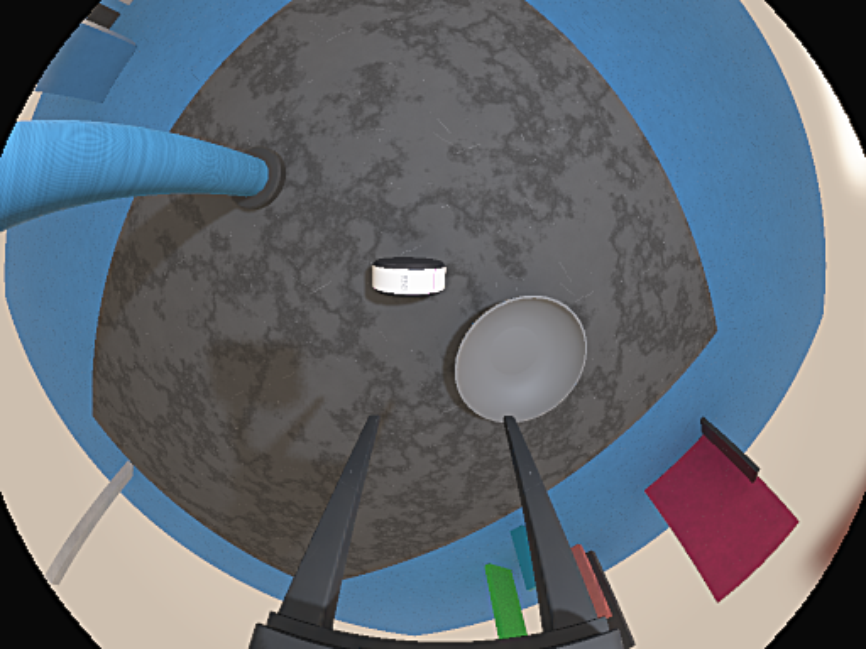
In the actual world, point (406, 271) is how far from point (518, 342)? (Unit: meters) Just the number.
0.213

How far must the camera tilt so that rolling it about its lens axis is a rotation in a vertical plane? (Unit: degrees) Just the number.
71

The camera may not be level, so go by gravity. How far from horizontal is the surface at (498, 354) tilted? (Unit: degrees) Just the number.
0

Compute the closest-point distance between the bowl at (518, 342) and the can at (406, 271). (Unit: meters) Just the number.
0.057

